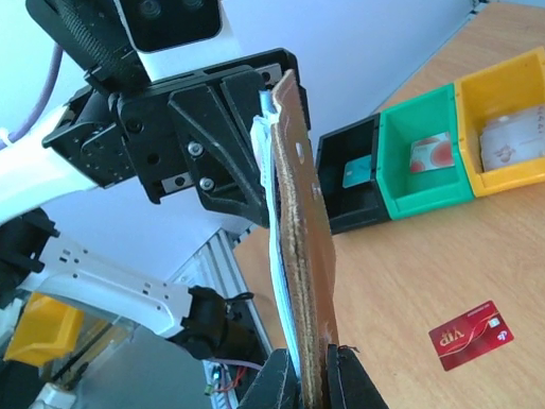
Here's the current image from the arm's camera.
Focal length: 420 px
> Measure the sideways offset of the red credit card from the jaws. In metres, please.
Right: 0.191 m
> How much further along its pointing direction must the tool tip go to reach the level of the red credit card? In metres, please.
0.307 m
